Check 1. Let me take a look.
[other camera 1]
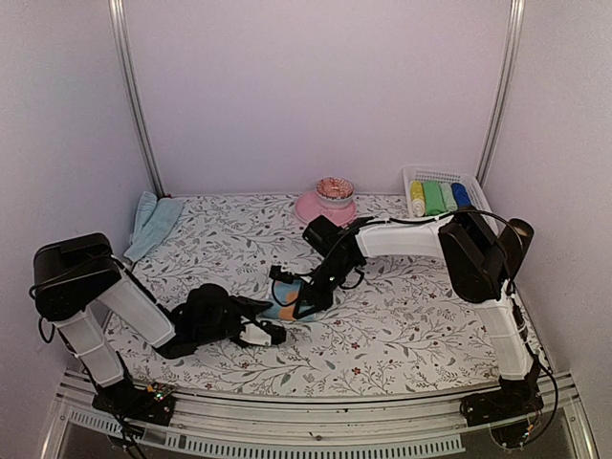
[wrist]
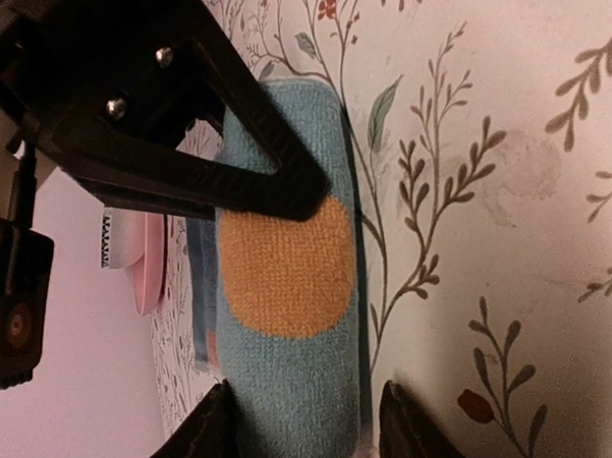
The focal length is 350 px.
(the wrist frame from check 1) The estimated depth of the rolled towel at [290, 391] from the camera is 9.0 centimeters.
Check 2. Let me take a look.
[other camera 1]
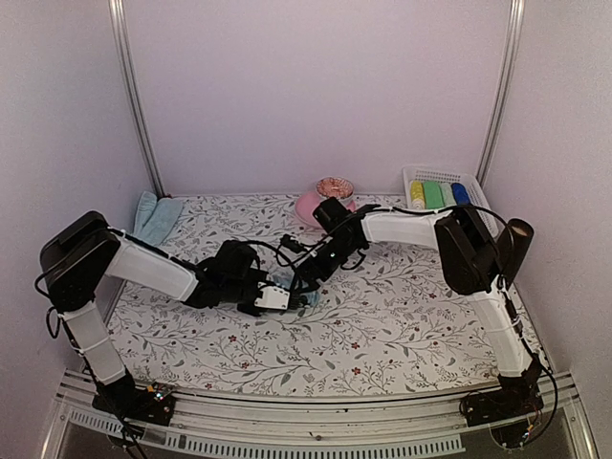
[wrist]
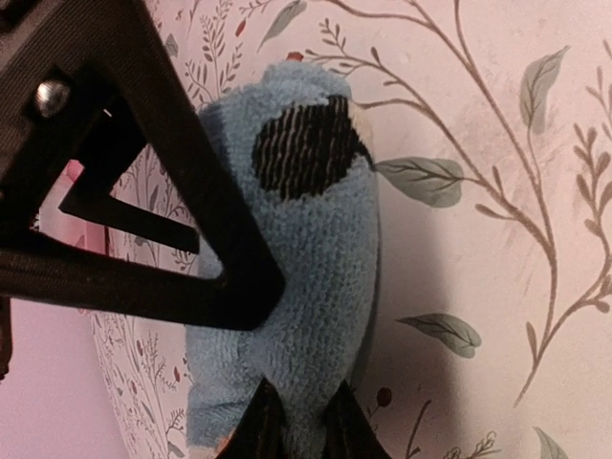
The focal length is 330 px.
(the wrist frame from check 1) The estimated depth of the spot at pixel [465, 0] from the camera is 7.8 centimeters.
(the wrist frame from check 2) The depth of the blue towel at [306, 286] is 8.1 centimeters.
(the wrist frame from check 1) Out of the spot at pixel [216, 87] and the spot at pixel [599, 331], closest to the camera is the spot at pixel [599, 331].
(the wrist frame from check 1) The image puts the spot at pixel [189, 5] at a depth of 9.5 centimeters.
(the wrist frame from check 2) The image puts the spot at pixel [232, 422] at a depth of 8.8 centimeters.
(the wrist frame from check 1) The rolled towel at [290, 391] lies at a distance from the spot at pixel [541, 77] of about 10.4 centimeters.
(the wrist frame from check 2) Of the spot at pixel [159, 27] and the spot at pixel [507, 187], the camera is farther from the spot at pixel [159, 27].
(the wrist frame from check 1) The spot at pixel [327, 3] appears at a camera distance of 13.7 centimeters.
